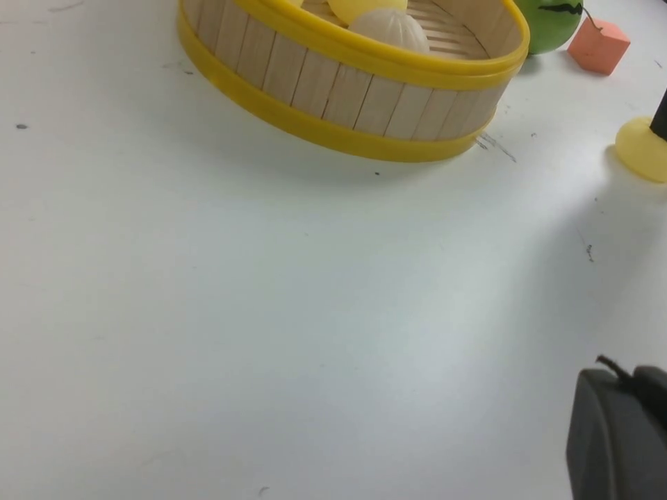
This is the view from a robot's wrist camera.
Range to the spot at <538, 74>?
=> 56.7 centimetres
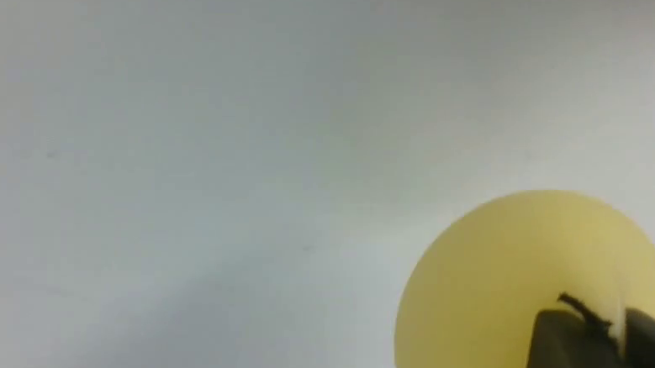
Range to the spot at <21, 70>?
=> 16.4 centimetres
